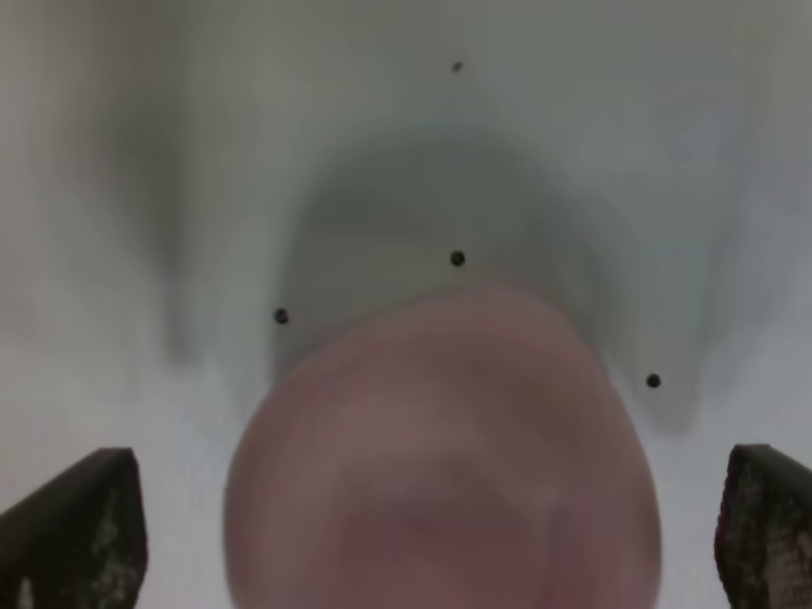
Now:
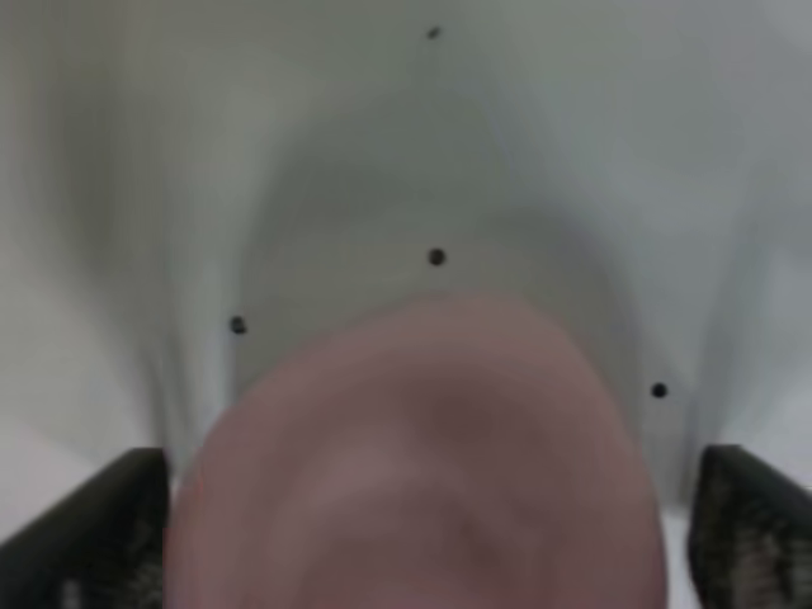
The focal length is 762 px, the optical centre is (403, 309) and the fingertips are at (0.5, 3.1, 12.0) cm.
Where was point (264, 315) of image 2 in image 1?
[304, 307]
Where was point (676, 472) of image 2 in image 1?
[668, 451]
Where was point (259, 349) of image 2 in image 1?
[300, 336]
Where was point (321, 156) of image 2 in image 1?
[357, 171]
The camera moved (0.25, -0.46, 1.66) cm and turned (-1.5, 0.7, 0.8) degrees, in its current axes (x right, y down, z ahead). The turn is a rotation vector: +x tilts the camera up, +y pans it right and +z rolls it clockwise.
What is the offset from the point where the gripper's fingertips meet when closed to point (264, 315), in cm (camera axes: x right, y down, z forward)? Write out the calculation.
Same point in image 1: (304, 307)
Lens distortion: small
Without the rotation = (304, 307) rotated by (1.5, -0.7, -0.8) degrees = (294, 288)
Shift in x = 294 − 264 = 30 px
Pixels from centre = 294 − 403 = -109 px
Depth = (focal length × move right − pixels from centre × move ahead) / shift = (762 × 0.25 − (-109) × 1.66) / 30 = (190.5 − (-180.94)) / 30 = 371.44 / 30 = 12.4 cm
Right of the camera = (x − centre x) × depth / focal length = (264 − 403) × 12.4 / 762 = -2.3 cm
Down from the camera = (y − centre y) × depth / focal length = (315 − 309) × 12.4 / 762 = 0.1 cm
Offset = (right, down, depth) − fingertips = (-2.3, 0.1, 12.4) − (0.5, 3.1, 12.0) = (-2.8, -3.0, 0.4) cm
Is that point where the fingertips would close? no
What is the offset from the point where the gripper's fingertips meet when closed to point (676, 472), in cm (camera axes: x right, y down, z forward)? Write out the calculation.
Same point in image 1: (668, 451)
Lens distortion: small
Without the rotation = (668, 451) rotated by (1.5, -0.7, -0.8) degrees = (658, 426)
Shift in y = 426 − 472 = -46 px
Pixels from centre = 426 − 309 = 117 px
Depth = (focal length × move down − pixels from centre × move ahead) / shift = (762 × (-0.46) − 117 × 1.66) / (-46) = (-350.52 − 194.22) / (-46) = -544.74 / (-46) = 11.8 cm
Right of the camera = (x − centre x) × depth / focal length = (676 − 403) × 11.8 / 762 = 4.2 cm
Down from the camera = (y − centre y) × depth / focal length = (472 − 309) × 11.8 / 762 = 2.5 cm
Offset = (right, down, depth) − fingertips = (4.2, 2.5, 11.8) − (0.5, 3.1, 12.0) = (3.7, -0.6, -0.2) cm
Is that point where the fingertips would close? maybe
